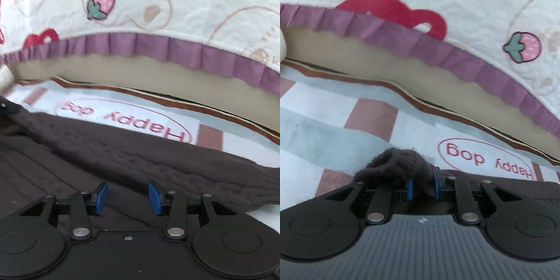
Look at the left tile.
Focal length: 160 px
Q1. Of the checked blanket near 238,137 and the surface at 60,159, which sits deeper in the scene?
A1. The more distant is the checked blanket near 238,137.

Q2. What's the depth of the surface at 146,102 in this frame in inches?
A2. It's 12 in away.

Q3. Which lies at the greater depth: the surface at 61,45 or the surface at 59,168?
A3. the surface at 61,45

Q4. Which is the far one, the surface at 12,133 or the surface at 89,64?
A4. the surface at 89,64

Q5. i need the depth for the surface at 52,52
I need it in inches.
A5. 12 in or so.

